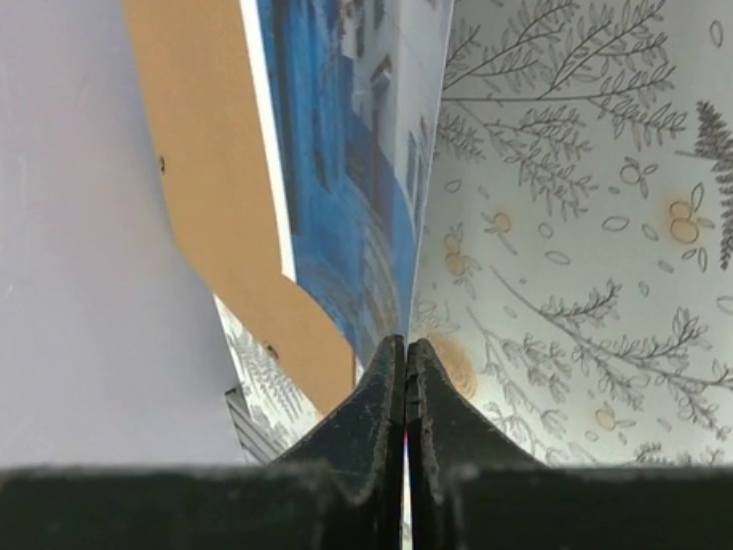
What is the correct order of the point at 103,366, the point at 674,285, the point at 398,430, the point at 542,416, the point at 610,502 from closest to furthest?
the point at 610,502
the point at 398,430
the point at 674,285
the point at 542,416
the point at 103,366

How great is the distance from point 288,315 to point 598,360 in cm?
28.1

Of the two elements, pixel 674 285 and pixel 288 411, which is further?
pixel 288 411

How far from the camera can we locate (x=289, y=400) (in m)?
0.562

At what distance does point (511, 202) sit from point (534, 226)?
1.3cm

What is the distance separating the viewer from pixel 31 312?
0.597 meters

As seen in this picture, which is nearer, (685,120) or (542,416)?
(685,120)

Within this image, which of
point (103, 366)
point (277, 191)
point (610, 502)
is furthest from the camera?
point (103, 366)

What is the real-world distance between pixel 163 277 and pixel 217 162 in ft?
0.765

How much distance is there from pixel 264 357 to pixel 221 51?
0.276 metres

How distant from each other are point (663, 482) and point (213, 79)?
0.423 meters

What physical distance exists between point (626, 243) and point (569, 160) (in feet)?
0.113

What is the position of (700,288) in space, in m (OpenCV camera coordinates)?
(0.104, 0.004, 0.188)

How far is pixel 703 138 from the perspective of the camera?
0.169m

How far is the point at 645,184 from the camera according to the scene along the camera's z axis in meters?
0.190

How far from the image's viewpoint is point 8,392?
0.606 m

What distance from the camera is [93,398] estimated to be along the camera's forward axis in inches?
25.86

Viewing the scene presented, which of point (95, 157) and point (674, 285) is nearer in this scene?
point (674, 285)

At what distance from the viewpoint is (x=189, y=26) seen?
41.5 cm

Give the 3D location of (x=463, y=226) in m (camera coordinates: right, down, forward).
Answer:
(0.043, -0.021, 0.270)

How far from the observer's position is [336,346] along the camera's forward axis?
0.427 metres

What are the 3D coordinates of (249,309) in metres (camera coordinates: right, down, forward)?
(-0.098, 0.029, 0.543)

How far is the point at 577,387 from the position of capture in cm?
25.1
